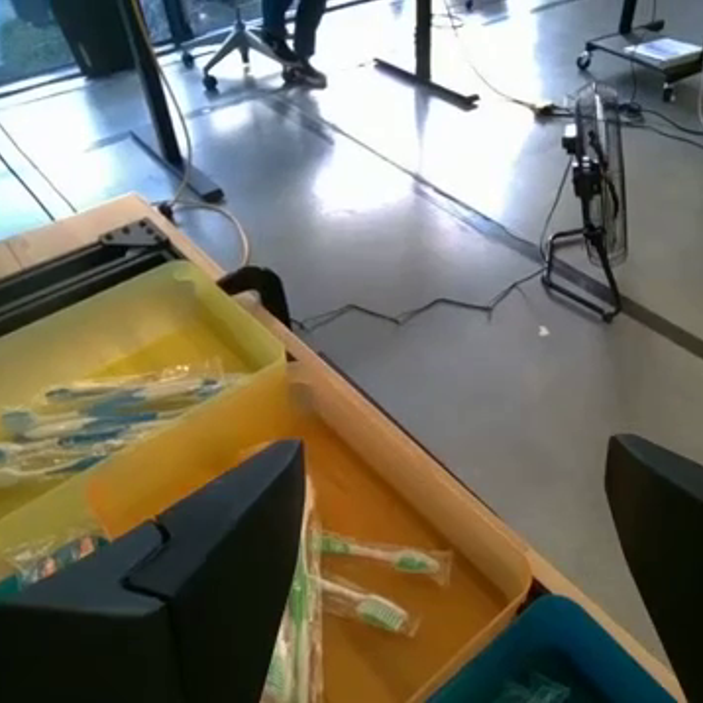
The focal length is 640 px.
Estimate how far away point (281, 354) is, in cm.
51.1
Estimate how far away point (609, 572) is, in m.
1.348
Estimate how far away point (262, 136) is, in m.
2.876
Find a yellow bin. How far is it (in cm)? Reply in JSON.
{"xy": [162, 323], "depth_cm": 62.8}
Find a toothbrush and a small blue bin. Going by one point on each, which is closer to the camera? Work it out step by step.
Toothbrush: at (376, 611), depth ≈ 41.1 cm
Small blue bin: at (554, 645), depth ≈ 37.0 cm
Depths: 37.0 < 41.1
Closer to the camera: small blue bin
